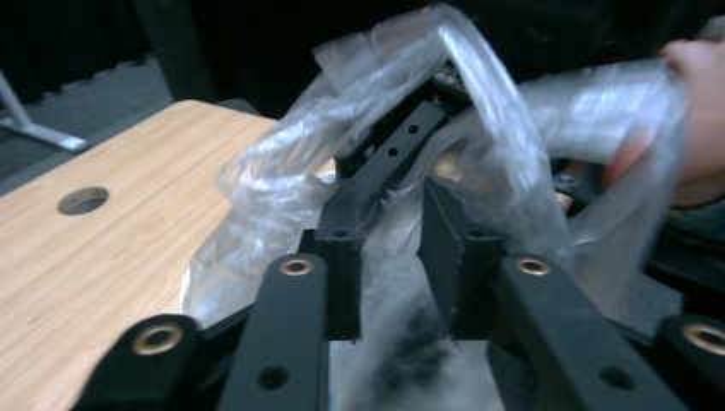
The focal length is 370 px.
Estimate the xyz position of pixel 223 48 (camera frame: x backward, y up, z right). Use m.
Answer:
(-1.296, 0.551, -0.490)

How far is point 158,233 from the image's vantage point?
0.377 metres

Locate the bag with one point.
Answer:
(477,129)

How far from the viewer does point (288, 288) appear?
6.7cm

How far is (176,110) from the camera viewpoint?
22.60 inches

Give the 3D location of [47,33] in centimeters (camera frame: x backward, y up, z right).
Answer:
(-190.0, 88.8, -162.6)

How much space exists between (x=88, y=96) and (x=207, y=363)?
249.6cm

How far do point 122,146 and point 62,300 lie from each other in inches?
9.94

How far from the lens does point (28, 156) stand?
159.1 cm

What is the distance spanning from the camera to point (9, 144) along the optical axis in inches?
65.00

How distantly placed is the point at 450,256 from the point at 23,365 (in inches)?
13.51

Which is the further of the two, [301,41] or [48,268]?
[301,41]

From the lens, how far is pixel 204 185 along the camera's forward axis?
1.437 feet

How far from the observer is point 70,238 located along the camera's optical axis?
1.203ft

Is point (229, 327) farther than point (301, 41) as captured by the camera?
No

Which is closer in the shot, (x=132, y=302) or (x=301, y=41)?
(x=132, y=302)

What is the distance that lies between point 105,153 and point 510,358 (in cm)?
55.7

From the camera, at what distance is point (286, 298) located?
64 millimetres
